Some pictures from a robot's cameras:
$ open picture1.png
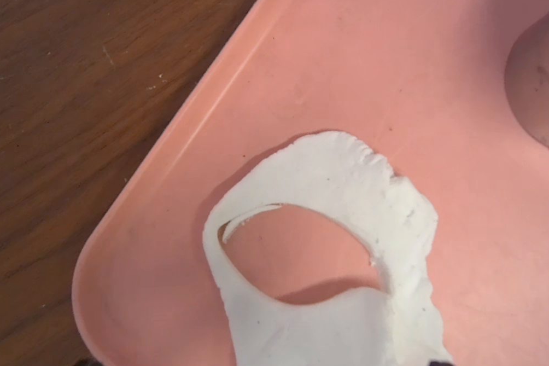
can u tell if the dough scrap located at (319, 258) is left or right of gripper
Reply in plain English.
The dough scrap located at (319, 258) lies to the gripper's right.

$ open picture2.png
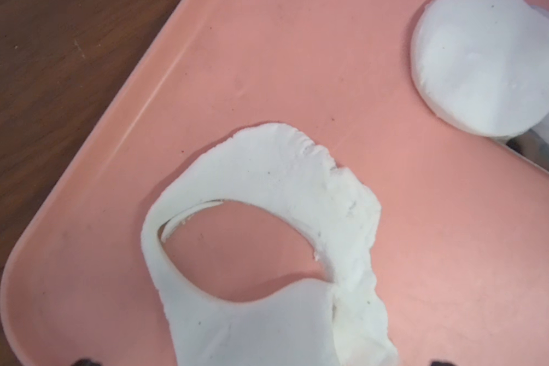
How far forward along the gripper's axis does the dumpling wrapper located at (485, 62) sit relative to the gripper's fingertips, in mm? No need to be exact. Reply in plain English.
Ignoring sideways offset, the dumpling wrapper located at (485, 62) is ahead of the fingertips along the gripper's pointing direction by 97 mm.

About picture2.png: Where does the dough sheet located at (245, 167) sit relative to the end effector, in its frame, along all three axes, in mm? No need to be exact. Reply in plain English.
The move that takes the tool tip to the dough sheet located at (245, 167), in its own frame, is 6 mm left, 5 mm up and 75 mm forward.

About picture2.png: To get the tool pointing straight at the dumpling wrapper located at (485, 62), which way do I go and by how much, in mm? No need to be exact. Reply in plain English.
The end effector points straight at the dumpling wrapper located at (485, 62) after shifting 100 mm right and 43 mm up.

